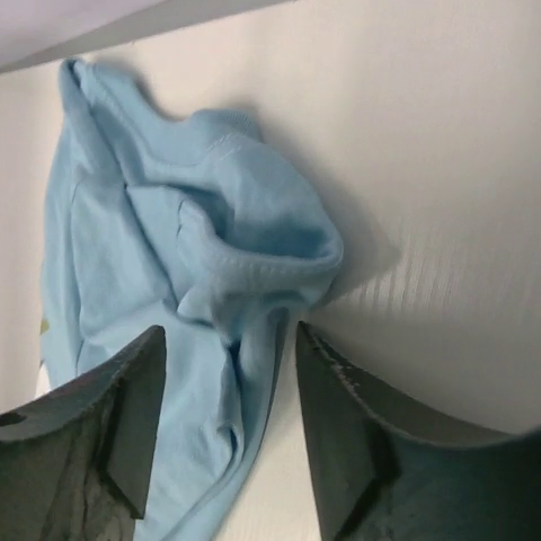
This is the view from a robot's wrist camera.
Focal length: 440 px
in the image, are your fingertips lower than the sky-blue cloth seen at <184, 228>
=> Yes.
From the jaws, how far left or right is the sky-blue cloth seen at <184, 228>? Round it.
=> 2 centimetres left.
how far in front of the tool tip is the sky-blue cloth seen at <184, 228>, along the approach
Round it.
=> 4 centimetres.
